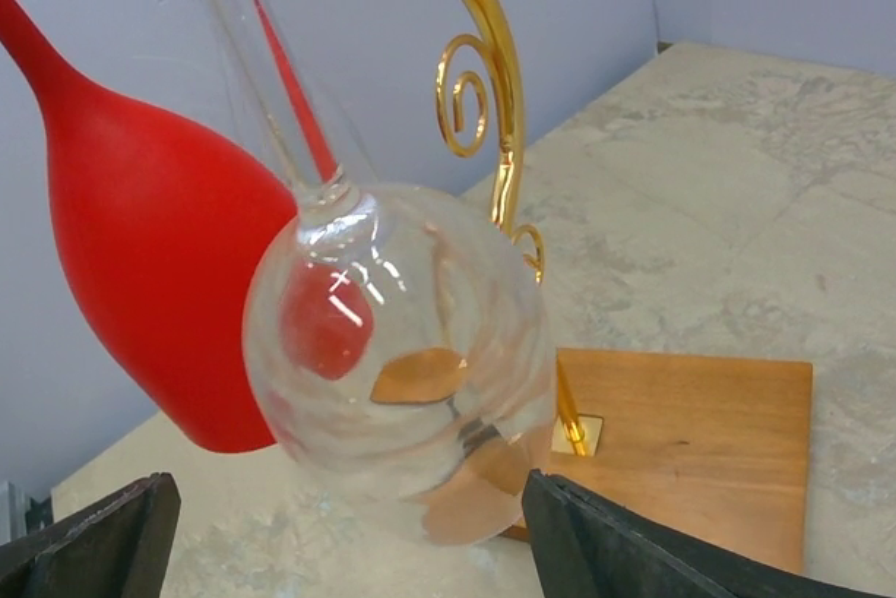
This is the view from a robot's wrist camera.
[INFO] the tall gold stand at pixel x=686, y=446 observed depth: 12.4 inches
[INFO] the tall gold stand at pixel x=686, y=446 left or right of hand: Right
